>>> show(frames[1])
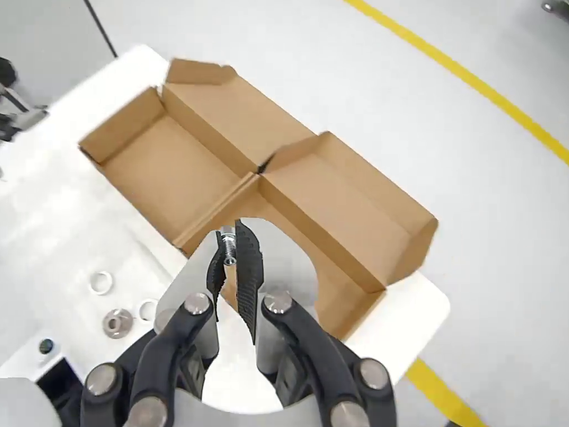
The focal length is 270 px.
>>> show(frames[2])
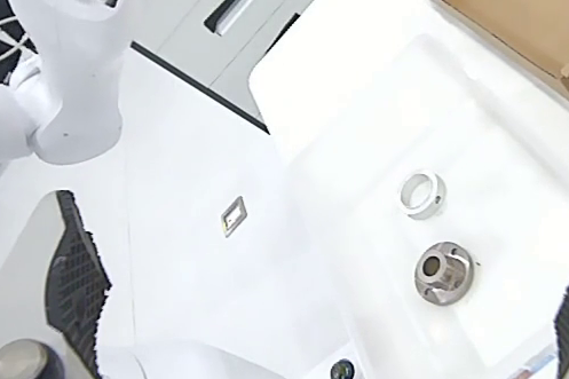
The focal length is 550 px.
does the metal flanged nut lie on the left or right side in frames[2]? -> Right
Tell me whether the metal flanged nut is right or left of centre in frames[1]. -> Left
